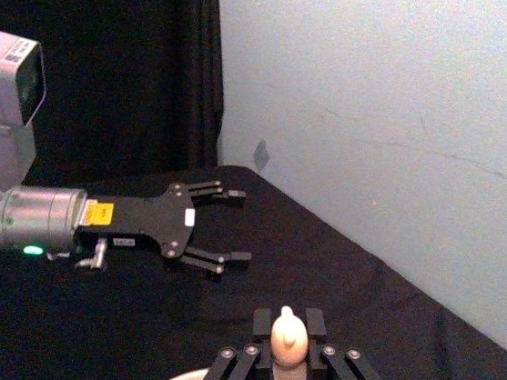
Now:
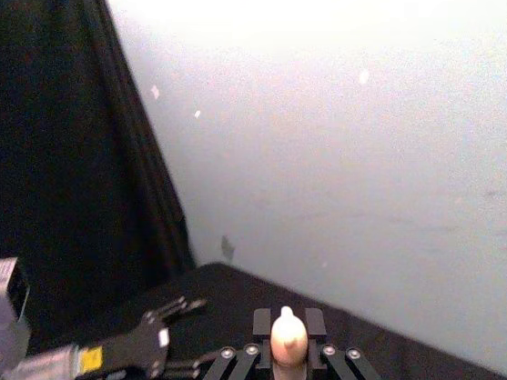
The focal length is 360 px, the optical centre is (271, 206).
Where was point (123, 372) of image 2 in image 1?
[132, 240]
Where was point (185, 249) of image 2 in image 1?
[212, 144]
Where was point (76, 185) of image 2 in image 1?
[118, 31]
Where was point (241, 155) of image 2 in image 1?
[321, 49]
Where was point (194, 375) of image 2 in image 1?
[217, 271]
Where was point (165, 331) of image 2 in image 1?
[191, 211]
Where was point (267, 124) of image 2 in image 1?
[373, 13]
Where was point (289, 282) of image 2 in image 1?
[323, 210]
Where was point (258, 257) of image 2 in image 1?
[294, 174]
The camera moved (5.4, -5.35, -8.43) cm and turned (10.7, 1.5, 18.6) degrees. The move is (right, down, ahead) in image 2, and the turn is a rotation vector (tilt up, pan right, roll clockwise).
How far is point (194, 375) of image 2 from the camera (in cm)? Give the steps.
Same point in image 1: (217, 271)
Lens distortion: small
Without the rotation = (217, 271) rotated by (-10.7, -1.5, -18.6) degrees = (240, 360)
Parallax in x = 240 - 194 = 46 px
Pixels from centre = 240 - 271 = -31 px
Depth = (focal length * move right - pixels from centre * move ahead) / parallax = (360 * 5.4 - (-31) * (-8.43)) / 46 = (1944 - 261.33) / 46 = 1682.67 / 46 = 36.6 cm
